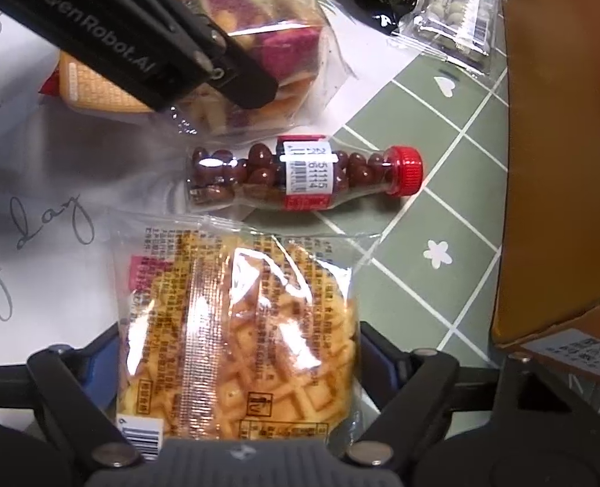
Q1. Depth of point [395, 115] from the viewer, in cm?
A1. 21 cm.

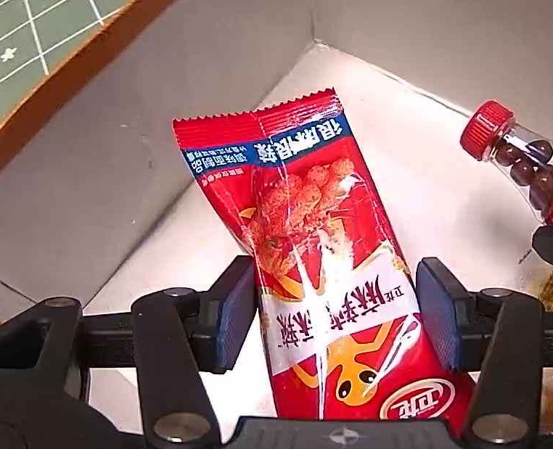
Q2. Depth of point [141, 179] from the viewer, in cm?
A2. 24 cm.

